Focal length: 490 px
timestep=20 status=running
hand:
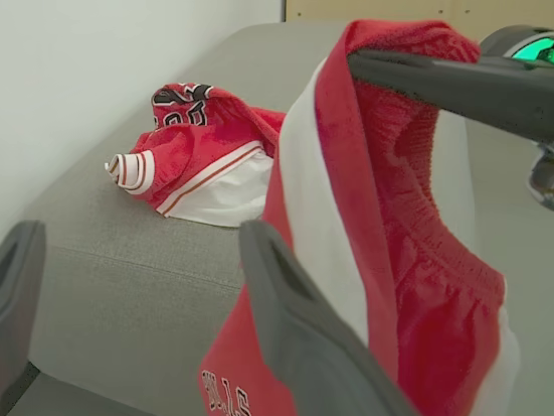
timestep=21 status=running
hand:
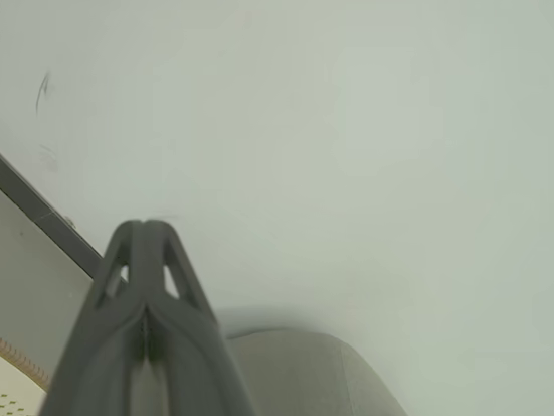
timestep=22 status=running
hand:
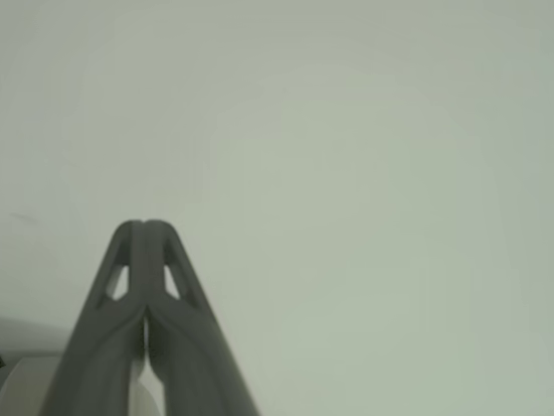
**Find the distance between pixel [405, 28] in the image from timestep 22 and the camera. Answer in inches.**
Somewhere near 20.8 inches.

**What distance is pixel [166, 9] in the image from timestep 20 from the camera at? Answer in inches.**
38.8 inches or so.

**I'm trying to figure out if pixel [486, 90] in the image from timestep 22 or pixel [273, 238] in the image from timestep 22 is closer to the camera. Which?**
Pixel [486, 90] in the image from timestep 22 is in front.

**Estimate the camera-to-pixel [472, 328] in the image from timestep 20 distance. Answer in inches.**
That's 10.2 inches.

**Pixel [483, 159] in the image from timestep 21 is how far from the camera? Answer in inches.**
Estimated at 26.4 inches.

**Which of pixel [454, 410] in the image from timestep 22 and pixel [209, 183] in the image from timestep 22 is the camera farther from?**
It's pixel [454, 410] in the image from timestep 22.

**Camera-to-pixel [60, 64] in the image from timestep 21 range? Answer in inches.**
Somewhere near 21.2 inches.

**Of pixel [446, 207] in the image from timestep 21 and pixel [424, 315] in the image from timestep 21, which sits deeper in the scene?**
Pixel [424, 315] in the image from timestep 21 is farther.

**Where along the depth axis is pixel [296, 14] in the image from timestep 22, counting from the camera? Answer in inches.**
About 19.9 inches.

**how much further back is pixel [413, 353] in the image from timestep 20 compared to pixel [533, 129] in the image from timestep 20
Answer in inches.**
Roughly 2.3 inches farther from the camera.

